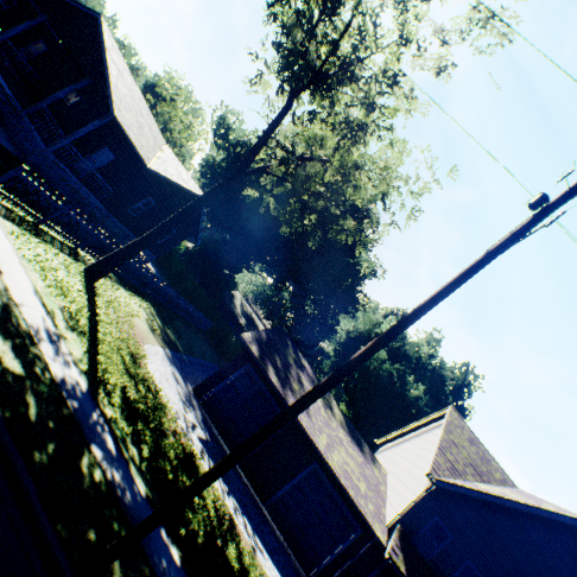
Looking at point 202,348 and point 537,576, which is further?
point 202,348

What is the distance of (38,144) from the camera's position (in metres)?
16.9

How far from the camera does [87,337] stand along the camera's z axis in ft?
36.7

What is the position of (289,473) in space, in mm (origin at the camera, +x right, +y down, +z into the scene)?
(36, 8438, 18314)

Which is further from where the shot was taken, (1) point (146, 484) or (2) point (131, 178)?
(2) point (131, 178)

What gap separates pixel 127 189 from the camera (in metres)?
22.1

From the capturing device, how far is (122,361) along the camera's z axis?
12732 millimetres

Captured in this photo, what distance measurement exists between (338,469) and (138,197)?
18.8 metres

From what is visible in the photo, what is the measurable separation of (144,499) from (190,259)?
125 ft

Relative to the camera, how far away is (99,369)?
10678 millimetres

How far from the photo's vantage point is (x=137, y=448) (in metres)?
9.98

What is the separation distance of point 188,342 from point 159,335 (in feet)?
23.1

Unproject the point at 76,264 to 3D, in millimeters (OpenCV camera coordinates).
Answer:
(-8054, -982, 14517)

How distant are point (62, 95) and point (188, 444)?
16.8 m

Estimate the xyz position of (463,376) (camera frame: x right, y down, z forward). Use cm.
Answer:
(2726, 1350, 6006)

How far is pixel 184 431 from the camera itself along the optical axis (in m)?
14.2

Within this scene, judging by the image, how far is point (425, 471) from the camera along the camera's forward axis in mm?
18002

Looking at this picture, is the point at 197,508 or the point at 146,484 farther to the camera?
the point at 197,508

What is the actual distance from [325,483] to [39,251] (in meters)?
15.3

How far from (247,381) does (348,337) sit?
1588 inches

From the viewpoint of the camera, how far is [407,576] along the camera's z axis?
53.6 ft

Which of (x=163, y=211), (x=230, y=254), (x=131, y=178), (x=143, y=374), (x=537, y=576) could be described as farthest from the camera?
(x=230, y=254)

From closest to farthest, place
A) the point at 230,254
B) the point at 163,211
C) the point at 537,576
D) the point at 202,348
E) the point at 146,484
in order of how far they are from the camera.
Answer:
the point at 146,484, the point at 537,576, the point at 163,211, the point at 202,348, the point at 230,254
